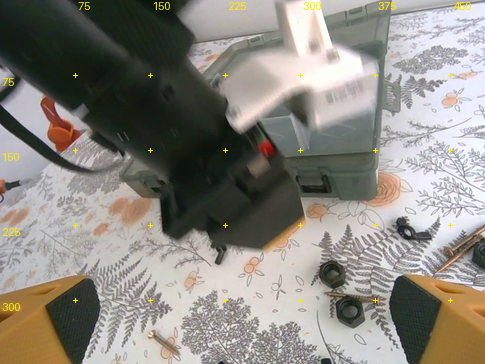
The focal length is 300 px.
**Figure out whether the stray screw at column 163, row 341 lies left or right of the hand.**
Left.

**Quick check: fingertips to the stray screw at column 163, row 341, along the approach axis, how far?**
97 millimeters.

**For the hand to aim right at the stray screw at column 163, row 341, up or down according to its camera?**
Down.

